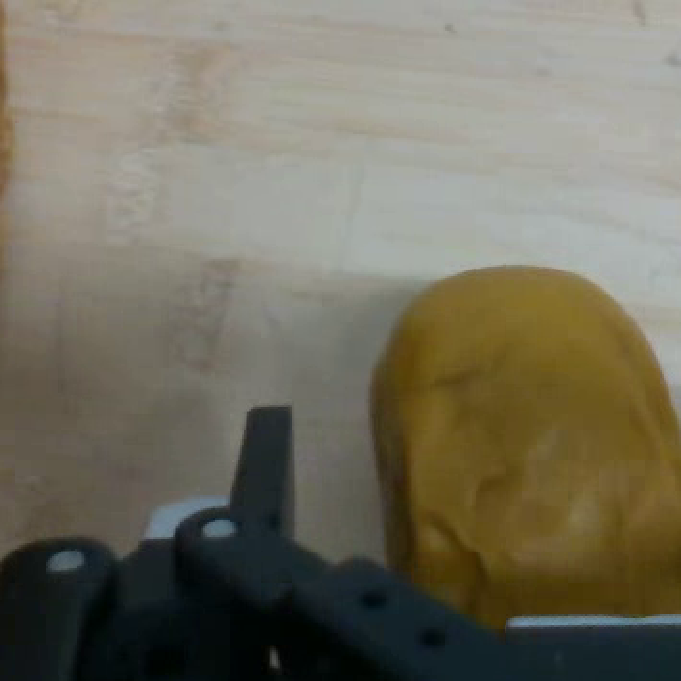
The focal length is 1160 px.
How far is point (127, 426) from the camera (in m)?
0.228
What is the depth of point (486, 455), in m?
0.172
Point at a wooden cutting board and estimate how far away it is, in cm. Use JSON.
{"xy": [321, 81], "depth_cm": 24.7}
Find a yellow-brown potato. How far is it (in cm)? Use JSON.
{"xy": [541, 493], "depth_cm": 16.7}
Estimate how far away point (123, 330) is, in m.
0.234
